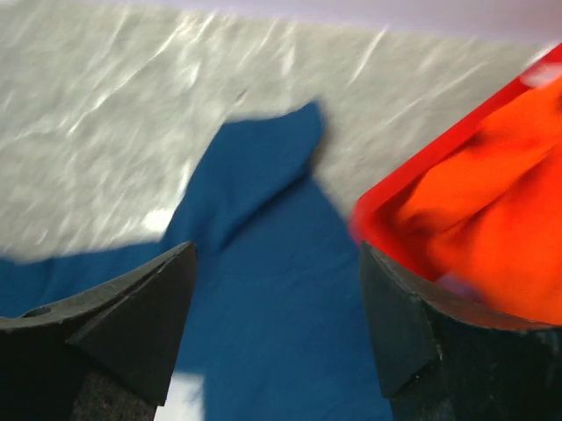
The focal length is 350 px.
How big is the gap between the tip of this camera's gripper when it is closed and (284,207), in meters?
0.171

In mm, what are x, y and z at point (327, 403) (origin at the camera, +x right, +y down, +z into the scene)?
(33, 162, 286)

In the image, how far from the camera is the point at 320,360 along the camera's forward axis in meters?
0.293

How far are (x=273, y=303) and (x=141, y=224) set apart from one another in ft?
0.495

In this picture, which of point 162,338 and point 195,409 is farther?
point 195,409

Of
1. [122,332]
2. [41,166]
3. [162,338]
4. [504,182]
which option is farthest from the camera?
[41,166]

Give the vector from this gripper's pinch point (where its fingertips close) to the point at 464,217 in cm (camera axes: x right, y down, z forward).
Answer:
(12.2, -1.3, 7.9)

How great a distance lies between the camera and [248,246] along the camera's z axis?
1.044 feet

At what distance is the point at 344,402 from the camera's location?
0.934ft

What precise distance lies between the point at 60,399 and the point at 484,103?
0.869 ft

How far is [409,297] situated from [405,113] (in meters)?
0.267

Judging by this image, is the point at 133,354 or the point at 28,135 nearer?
the point at 133,354

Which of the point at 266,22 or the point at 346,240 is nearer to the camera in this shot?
the point at 346,240

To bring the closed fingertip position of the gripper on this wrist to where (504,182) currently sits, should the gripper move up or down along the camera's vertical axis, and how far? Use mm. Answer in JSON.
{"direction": "up", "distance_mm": 35}

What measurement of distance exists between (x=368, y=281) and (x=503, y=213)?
0.490 ft

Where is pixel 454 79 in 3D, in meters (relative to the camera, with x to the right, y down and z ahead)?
(0.153, -0.119, 0.316)

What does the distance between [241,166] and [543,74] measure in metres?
0.239

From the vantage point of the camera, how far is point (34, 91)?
38.2cm

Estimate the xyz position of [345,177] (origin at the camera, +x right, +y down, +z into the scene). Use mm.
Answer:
(52, -28, 316)

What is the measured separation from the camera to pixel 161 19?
0.372 meters

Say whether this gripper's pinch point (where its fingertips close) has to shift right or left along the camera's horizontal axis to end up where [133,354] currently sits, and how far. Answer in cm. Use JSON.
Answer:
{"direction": "left", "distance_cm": 3.6}

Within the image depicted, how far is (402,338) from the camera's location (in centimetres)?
9.2

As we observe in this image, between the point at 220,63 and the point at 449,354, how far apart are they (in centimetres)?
35.2

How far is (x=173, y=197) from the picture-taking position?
338 millimetres

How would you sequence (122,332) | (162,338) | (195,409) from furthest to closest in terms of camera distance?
1. (195,409)
2. (162,338)
3. (122,332)

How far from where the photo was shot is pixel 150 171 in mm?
345

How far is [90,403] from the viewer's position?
7.4 centimetres
